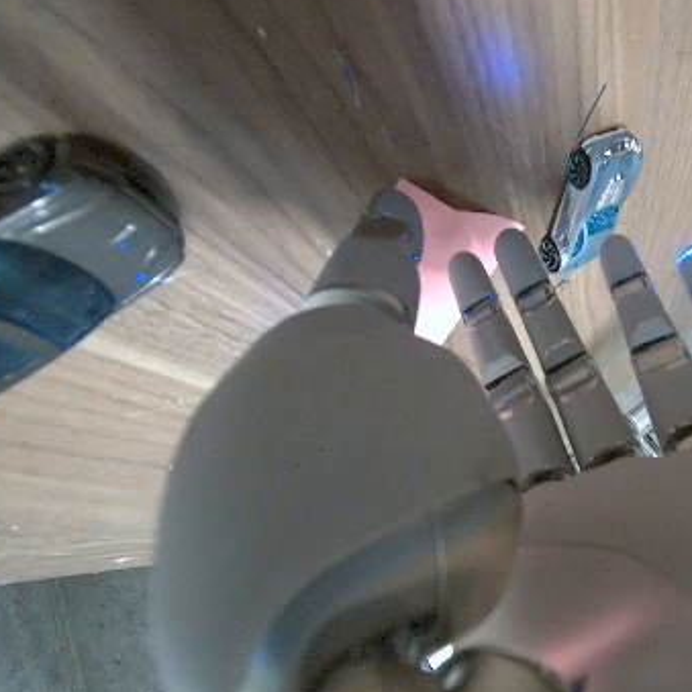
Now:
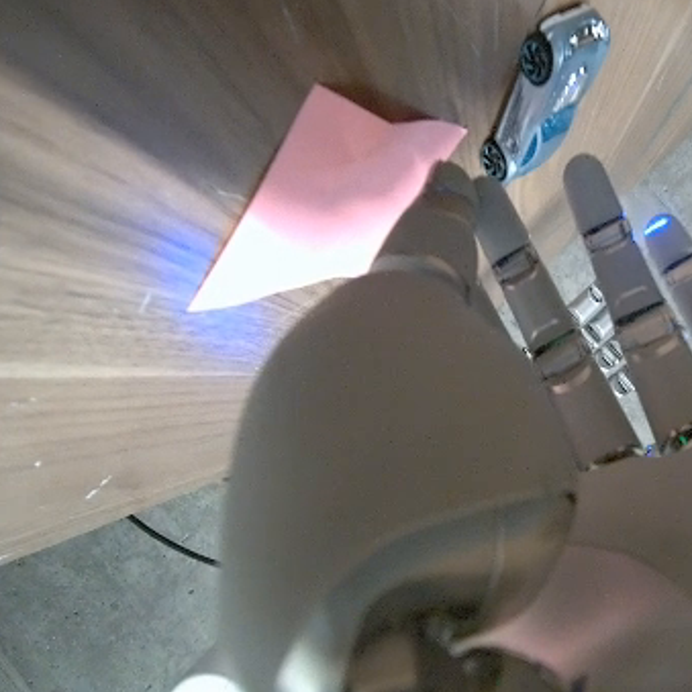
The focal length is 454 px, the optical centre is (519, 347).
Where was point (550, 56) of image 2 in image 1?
[589, 166]
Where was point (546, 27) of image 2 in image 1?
[585, 145]
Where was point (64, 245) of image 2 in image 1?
[224, 277]
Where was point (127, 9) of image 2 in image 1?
[286, 122]
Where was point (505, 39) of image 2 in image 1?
[551, 155]
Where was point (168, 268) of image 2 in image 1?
[284, 307]
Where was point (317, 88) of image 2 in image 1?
[401, 181]
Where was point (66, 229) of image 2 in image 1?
[227, 265]
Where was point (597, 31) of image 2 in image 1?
[630, 146]
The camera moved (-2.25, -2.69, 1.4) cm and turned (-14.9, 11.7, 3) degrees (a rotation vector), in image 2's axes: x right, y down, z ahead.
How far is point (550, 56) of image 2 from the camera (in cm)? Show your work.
Match in image 1: (589, 166)
Lens distortion: small, but non-square pixels can throw off triangulation
Depth by eye ≈ 15.3 cm
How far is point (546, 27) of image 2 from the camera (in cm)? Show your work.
Match in image 1: (585, 145)
Lens distortion: small, but non-square pixels can throw off triangulation
Depth by eye ≈ 15.0 cm
